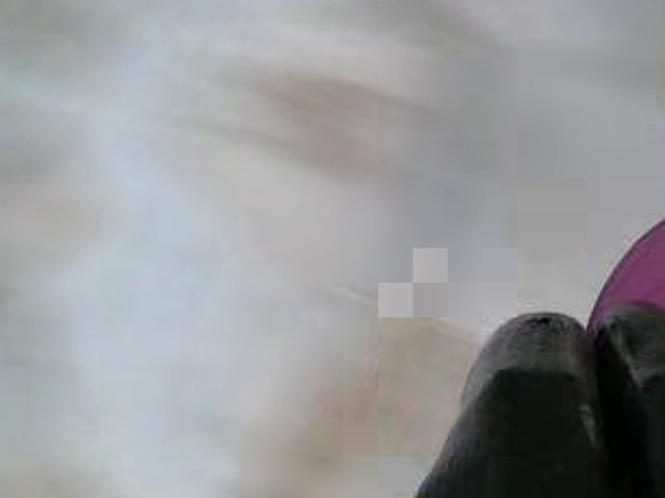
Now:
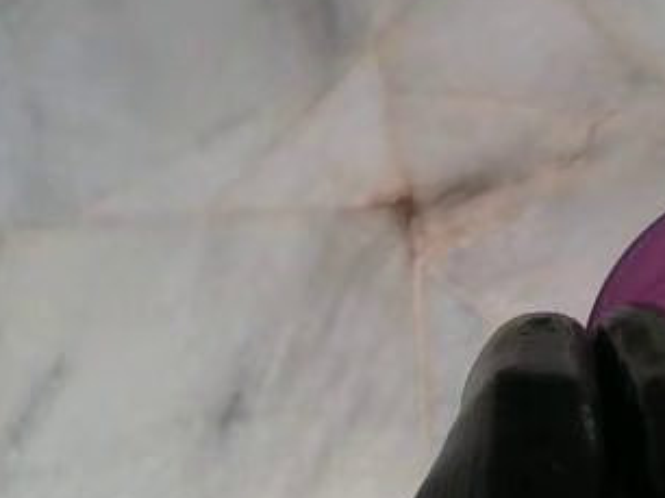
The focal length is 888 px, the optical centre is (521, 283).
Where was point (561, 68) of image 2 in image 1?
out of view
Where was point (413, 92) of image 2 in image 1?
hidden
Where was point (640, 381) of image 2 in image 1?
on the gripper
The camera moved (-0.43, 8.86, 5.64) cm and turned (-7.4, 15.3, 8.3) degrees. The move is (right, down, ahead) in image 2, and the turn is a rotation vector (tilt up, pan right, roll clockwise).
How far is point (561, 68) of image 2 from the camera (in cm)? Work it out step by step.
In image 1: out of view, so can't triangulate
Depth by eye ≈ 74.2 cm
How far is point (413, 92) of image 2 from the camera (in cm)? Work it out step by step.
In image 1: hidden, so can't triangulate
Depth by eye ≈ 76.1 cm
